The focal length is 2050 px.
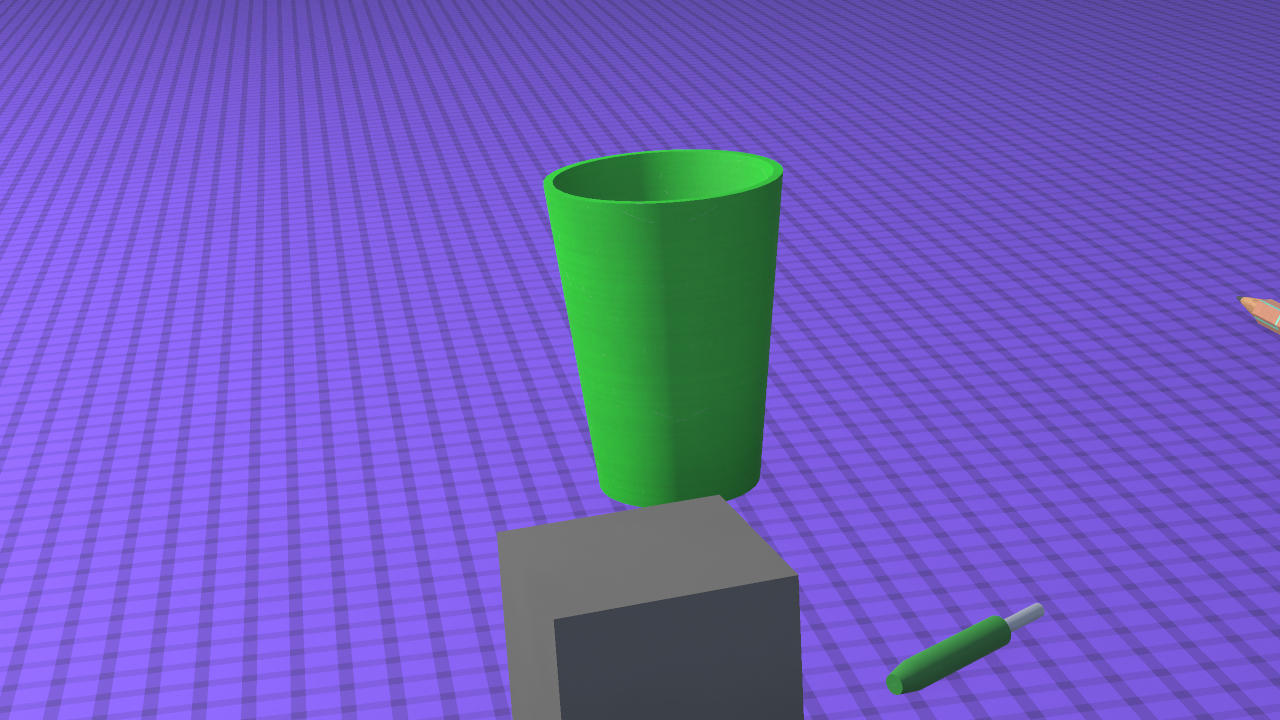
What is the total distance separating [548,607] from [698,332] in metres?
0.188

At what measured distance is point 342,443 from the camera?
2.411ft

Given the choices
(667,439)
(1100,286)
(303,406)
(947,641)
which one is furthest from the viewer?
(1100,286)

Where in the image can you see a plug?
(958, 651)

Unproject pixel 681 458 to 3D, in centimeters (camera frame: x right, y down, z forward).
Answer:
(1.3, 3.1, 64.9)

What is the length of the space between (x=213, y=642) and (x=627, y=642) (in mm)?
169

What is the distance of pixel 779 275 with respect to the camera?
2.999 feet

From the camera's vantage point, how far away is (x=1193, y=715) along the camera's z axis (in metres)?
0.507

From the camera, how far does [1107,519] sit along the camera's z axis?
0.628 m

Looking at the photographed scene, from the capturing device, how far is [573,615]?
455 mm

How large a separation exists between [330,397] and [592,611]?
1.145 feet

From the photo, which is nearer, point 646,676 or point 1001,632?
point 646,676

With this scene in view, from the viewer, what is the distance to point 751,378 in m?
0.651

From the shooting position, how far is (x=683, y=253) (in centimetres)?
62.1

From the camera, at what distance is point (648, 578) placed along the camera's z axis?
0.472 m

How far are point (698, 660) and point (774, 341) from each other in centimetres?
36.4

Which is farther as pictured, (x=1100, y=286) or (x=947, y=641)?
(x=1100, y=286)

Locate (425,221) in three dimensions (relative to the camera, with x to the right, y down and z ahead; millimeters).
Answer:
(-110, -71, 1051)
